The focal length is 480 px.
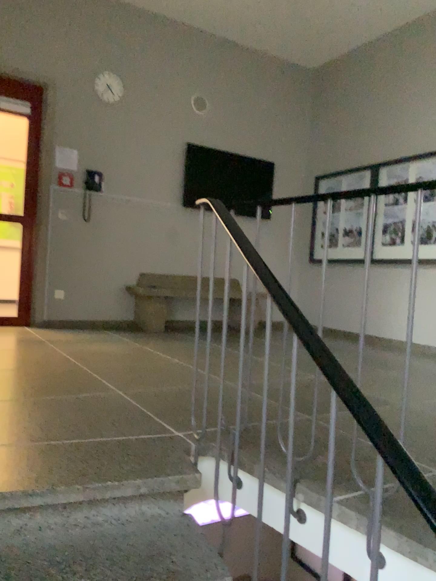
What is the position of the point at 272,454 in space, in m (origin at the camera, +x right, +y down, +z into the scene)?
(0.22, 0.68, 1.92)

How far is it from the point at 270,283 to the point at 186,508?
981 mm

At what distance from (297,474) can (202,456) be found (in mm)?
362

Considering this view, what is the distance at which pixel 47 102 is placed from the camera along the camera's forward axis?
15.8ft

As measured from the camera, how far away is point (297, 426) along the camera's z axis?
2.08 m

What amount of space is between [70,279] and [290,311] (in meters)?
4.27

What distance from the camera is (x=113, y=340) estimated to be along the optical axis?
4164mm

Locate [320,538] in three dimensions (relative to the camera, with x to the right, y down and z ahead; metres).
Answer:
(0.31, 0.77, 1.46)

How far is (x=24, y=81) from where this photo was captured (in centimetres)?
475

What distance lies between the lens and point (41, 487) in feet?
4.66

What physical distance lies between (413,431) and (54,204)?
4.08m

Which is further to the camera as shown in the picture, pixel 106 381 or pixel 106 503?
pixel 106 381

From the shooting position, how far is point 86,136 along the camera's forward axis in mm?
4988

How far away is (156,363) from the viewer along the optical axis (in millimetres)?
3322

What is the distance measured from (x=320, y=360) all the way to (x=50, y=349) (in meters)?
2.90

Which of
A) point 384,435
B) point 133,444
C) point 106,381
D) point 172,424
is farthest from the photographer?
point 106,381

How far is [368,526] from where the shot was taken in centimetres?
84

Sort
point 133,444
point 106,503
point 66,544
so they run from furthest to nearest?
point 133,444 > point 106,503 > point 66,544

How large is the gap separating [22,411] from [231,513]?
1.04 meters

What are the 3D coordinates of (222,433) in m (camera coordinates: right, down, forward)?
(0.02, 0.59, 1.91)

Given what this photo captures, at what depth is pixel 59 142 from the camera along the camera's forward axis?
486 centimetres

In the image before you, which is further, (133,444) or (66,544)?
(133,444)
